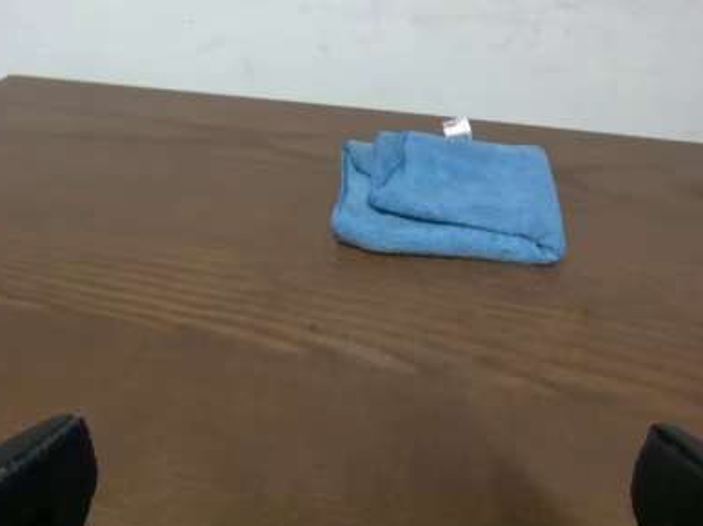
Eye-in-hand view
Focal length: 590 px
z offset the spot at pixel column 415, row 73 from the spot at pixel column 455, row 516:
358 mm
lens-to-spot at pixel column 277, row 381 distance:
316 mm
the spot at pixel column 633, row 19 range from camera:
537 mm
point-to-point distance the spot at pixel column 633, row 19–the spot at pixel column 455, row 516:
492 mm
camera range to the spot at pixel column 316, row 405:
302 mm
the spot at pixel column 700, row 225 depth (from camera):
441 mm
